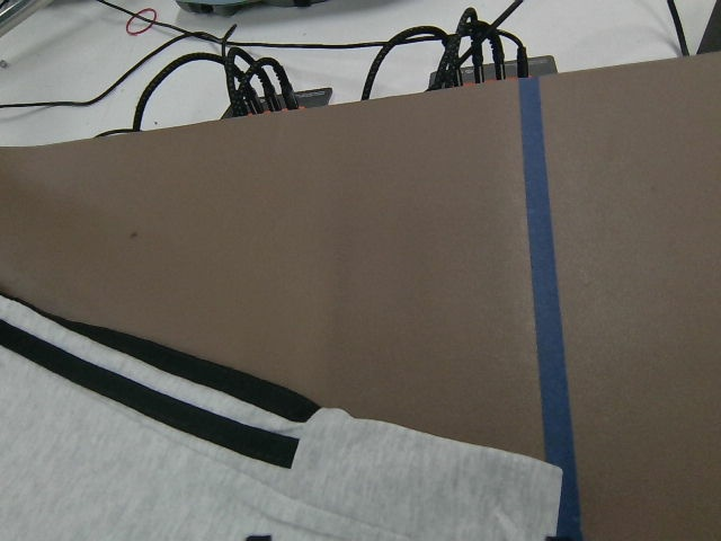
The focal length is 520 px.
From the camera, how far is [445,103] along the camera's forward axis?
0.923 feet

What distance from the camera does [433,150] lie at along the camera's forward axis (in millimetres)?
269

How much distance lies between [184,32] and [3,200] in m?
0.310

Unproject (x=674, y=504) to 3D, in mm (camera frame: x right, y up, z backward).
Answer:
(104, -79, -173)

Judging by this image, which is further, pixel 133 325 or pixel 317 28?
pixel 317 28

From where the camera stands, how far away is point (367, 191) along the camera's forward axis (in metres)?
0.267

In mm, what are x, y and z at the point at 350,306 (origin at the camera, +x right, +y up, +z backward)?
(-5, -17, -238)

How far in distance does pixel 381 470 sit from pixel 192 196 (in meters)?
0.184

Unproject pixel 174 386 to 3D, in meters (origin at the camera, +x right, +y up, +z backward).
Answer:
(-0.086, -0.054, -0.240)

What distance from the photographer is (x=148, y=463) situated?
225 mm

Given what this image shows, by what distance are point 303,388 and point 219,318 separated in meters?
0.059

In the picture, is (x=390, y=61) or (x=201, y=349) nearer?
(x=201, y=349)

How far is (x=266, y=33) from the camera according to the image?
1.715 feet

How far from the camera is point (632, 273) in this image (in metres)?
0.213

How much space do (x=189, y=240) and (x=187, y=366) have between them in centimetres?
7.2

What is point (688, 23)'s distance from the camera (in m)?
0.397

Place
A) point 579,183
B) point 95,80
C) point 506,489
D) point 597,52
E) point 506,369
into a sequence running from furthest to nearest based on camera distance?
point 95,80
point 597,52
point 579,183
point 506,369
point 506,489

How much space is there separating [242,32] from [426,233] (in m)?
0.397

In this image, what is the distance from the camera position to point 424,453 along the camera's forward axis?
7.83 inches

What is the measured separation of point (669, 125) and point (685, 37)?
212 millimetres

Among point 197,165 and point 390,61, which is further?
point 390,61

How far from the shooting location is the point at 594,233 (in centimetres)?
22.5

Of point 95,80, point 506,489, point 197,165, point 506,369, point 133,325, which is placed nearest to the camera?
point 506,489
